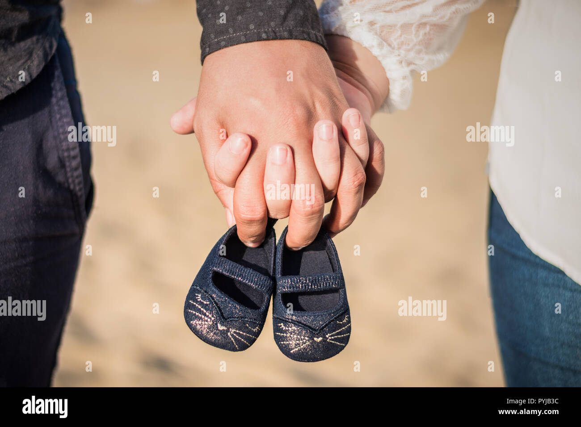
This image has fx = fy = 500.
Can you estimate how far the baby shoe strap at column 310, row 283 is from the point at column 374, row 173? -> 0.097 metres
Q: distance between the point at column 527, row 260 and the point at column 229, row 26? -> 0.279 metres
For this image, determine the depth of the baby shoe strap at column 310, row 283. -> 0.373 metres
Range to the point at column 527, row 260? -> 0.381 metres
What's the range from the camera to the point at column 229, row 26? -> 0.339 metres
What depth would a depth sensor at the camera report for the point at column 534, row 185? -> 0.361 metres
depth of the point at column 374, row 173 -> 0.381 metres
